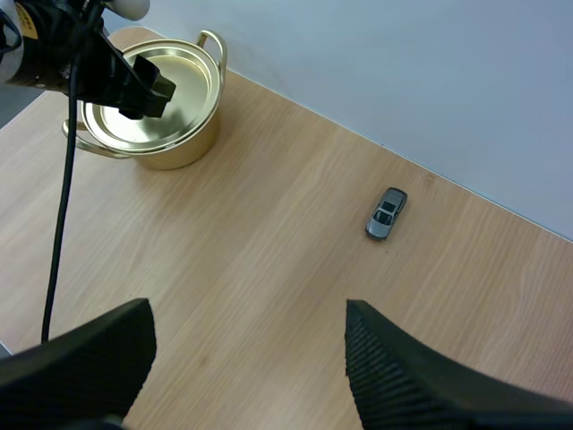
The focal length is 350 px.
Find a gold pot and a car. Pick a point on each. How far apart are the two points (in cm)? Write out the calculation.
Gold pot: at (167, 142), depth ≈ 38.8 cm
Car: at (392, 202), depth ≈ 39.1 cm
Gap in the image plane ≈ 26.1 cm
Depth gap = 39.1 − 38.8 = 0.3 cm
Distance = √(gap in the image plane² + depth gap²) = √(26.1² + 0.3²) = 26.1 cm
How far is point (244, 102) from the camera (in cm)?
49.3
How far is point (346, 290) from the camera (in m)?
0.379
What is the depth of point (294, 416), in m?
0.336
